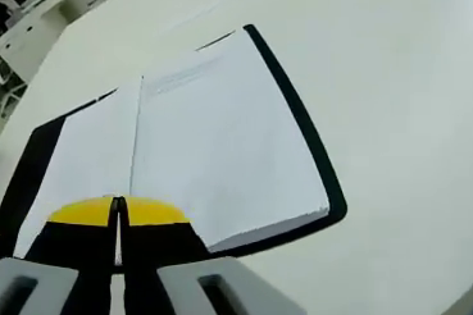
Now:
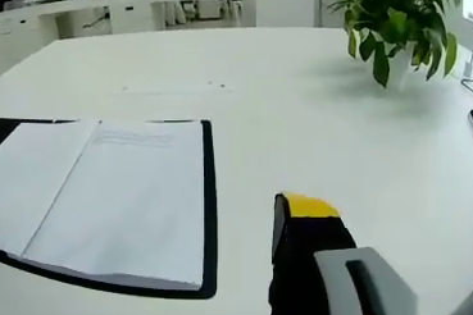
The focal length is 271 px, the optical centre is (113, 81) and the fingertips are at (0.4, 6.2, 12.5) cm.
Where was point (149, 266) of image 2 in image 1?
[266, 212]
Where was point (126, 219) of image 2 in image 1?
[217, 166]
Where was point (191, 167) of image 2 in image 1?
[256, 76]
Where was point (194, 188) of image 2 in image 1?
[271, 98]
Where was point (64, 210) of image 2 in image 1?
[146, 185]
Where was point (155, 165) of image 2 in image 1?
[220, 92]
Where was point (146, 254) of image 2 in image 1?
[258, 195]
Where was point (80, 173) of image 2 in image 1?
[146, 137]
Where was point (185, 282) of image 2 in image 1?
[312, 212]
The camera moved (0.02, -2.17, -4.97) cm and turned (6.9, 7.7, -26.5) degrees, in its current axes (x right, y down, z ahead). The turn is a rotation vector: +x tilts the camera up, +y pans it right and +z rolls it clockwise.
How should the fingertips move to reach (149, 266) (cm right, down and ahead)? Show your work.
In image 1: (266, 212)
Lens distortion: too large to triangulate
Estimated depth: about 21.2 cm
Right of the camera: about 3.4 cm
Down from the camera: about 17.6 cm
From the fingertips = (right, down, depth) - fingertips = (3.4, 17.6, 21.2) - (0.4, 6.2, 12.5) = (3.0, 11.4, 8.7) cm
Between the fingers? no
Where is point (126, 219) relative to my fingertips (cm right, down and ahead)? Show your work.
In image 1: (217, 166)
Lens distortion: too large to triangulate
Estimated depth: about 27.9 cm
Right of the camera: about 1.5 cm
Down from the camera: about 15.7 cm
From the fingertips = (right, down, depth) - fingertips = (1.5, 15.7, 27.9) - (0.4, 6.2, 12.5) = (1.1, 9.5, 15.4) cm
Between the fingers? no
